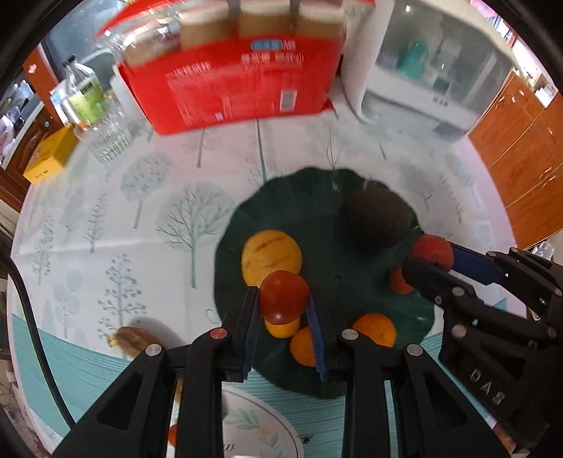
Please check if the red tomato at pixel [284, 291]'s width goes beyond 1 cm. yes
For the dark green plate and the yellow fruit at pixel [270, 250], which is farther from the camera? That would be the dark green plate.
